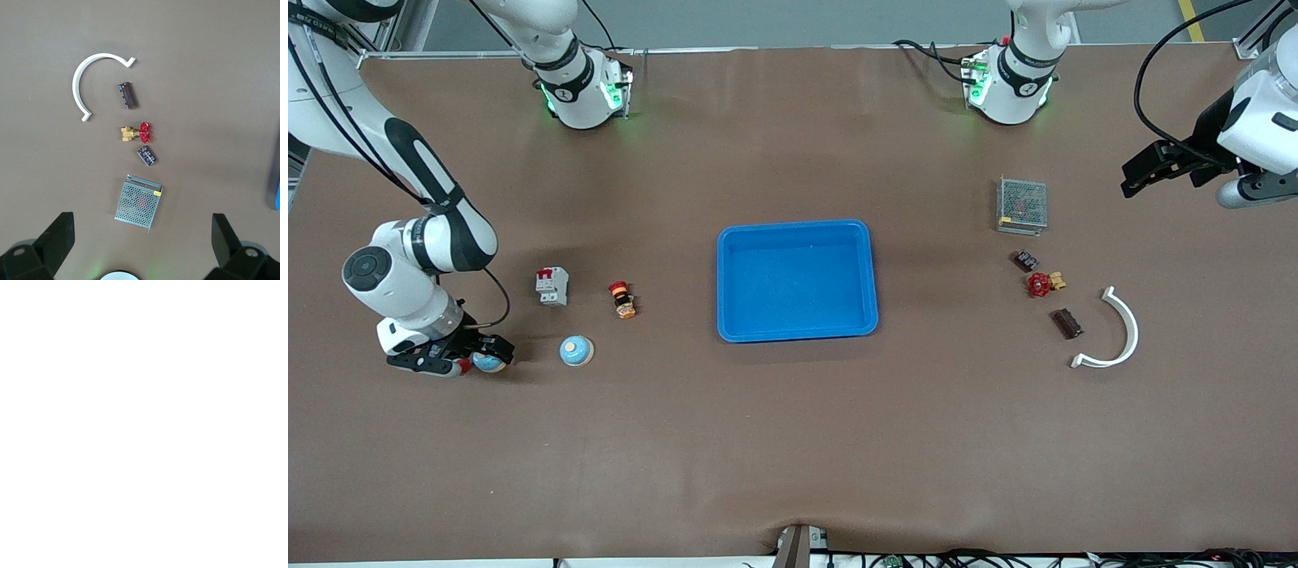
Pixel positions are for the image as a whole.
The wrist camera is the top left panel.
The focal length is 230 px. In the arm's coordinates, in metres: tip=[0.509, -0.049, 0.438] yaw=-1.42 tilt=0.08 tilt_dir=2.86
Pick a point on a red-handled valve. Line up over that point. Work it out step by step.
Red-handled valve: pixel (138, 133)
Where the gripper would land: (159, 133)
Gap right in the image: about -0.054 m
Gap up in the image: about 0.004 m
Image right, in the arm's axes = (cos(yaw), sin(yaw)) = (cos(-1.42), sin(-1.42)) = (0.150, -0.989)
Image up, in the arm's axes = (-sin(yaw), cos(yaw)) = (0.989, 0.150)
Move = gap right * image right + gap up * image up = -0.054 * (0.150, -0.989) + 0.004 * (0.989, 0.150) = (-0.004, 0.054) m
New position = tip + move = (0.509, -0.049) + (-0.004, 0.054) = (0.505, 0.005) m
Length of the move = sqrt((-0.004)^2 + 0.054^2) = 0.054 m
Lined up before moving (within 0.02 m)? 0.054 >= 0.02, so no
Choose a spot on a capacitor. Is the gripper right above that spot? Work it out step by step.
Capacitor: pixel (128, 94)
Where the gripper would land: (159, 133)
Gap right in the image: about -0.074 m
Gap up in the image: about 0.101 m
Image right, in the arm's axes = (cos(yaw), sin(yaw)) = (cos(-1.42), sin(-1.42)) = (0.150, -0.989)
Image up, in the arm's axes = (-sin(yaw), cos(yaw)) = (0.989, 0.150)
Move = gap right * image right + gap up * image up = -0.074 * (0.150, -0.989) + 0.101 * (0.989, 0.150) = (0.089, 0.088) m
New position = tip + move = (0.509, -0.049) + (0.089, 0.088) = (0.598, 0.039) m
Length of the move = sqrt(0.089^2 + 0.088^2) = 0.125 m
Lined up (within 0.02 m)? 0.125 >= 0.02, so no
